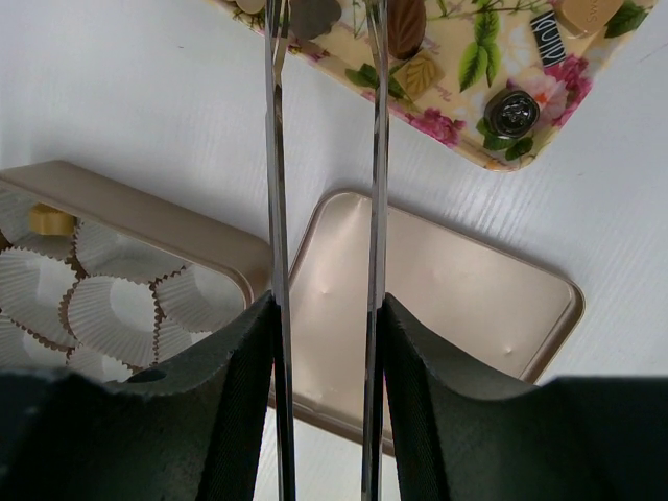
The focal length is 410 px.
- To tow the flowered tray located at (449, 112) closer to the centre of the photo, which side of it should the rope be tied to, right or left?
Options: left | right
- left
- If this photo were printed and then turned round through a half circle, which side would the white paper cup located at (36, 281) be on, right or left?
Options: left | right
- right
